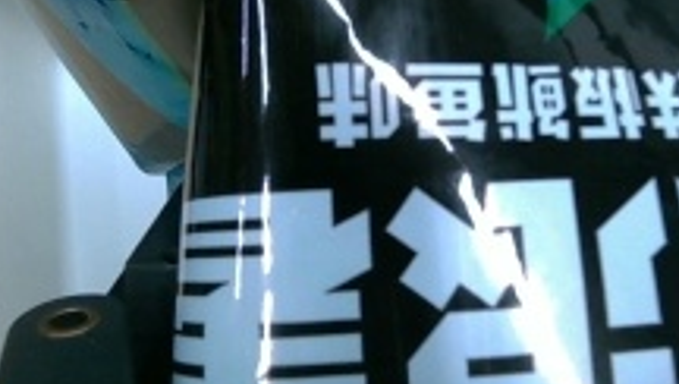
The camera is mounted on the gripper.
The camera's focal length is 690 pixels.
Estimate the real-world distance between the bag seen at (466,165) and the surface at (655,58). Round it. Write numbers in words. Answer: One inch.
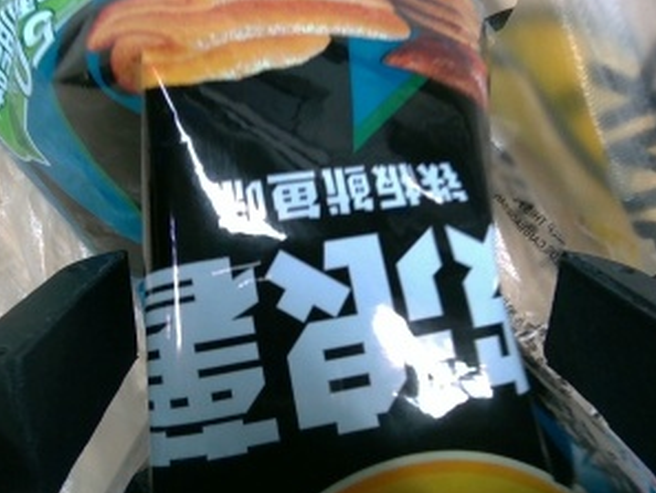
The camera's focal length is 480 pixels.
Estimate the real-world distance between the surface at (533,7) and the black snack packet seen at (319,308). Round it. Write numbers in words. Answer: Six inches.
